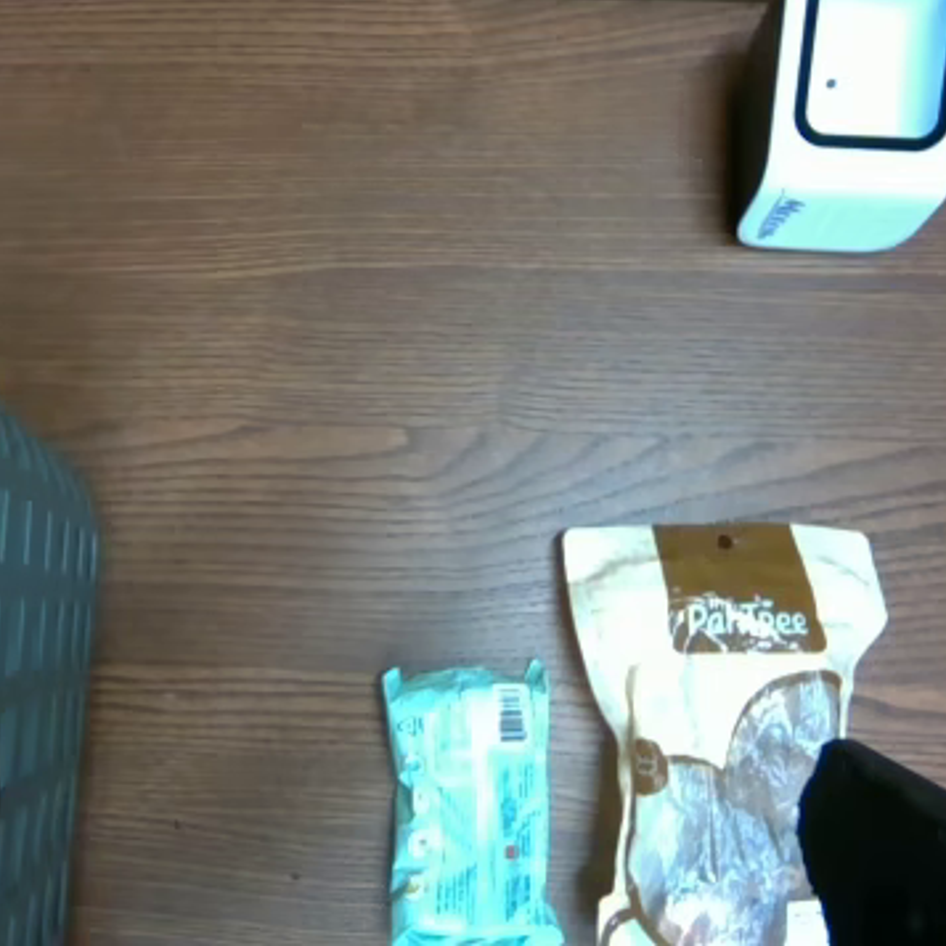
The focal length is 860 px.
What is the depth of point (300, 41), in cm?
48.2
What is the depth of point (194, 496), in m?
0.437
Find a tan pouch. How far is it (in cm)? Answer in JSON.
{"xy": [732, 613], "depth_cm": 39.0}
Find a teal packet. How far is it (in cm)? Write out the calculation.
Position in the image: (467, 716)
Edge pixels: (395, 810), (546, 804)
Span in pixels = √((546 - 395)² + (810 - 804)²) = 151 px
Actual span ≈ 6.8 cm
Distance from the camera = focal length · actual span / span in pixels = 860 · 6.8 / 151 = 38.7 cm
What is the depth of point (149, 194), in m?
0.466
